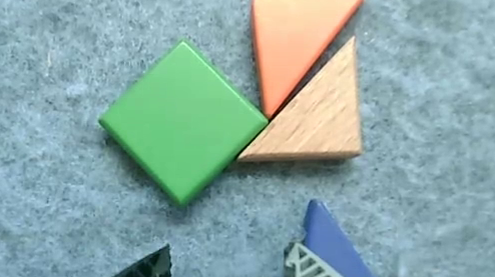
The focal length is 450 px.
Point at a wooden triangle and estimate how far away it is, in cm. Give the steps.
Location: (317, 120)
Edges: (294, 97), (355, 155)
Size in pixels = √((355 - 294)² + (155 - 97)²) = 84 px
Actual size ≈ 2.4 cm
Distance = focal length × actual size / size in pixels = 450 × 2.4 / 84 = 12.9 cm
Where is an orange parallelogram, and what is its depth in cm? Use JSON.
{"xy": [307, 19], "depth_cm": 12.9}
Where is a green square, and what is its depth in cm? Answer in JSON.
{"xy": [181, 120], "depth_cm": 12.8}
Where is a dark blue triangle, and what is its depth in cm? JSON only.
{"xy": [352, 264], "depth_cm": 12.3}
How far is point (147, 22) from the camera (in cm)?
14.1
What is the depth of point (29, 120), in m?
0.14
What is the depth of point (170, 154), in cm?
12.7
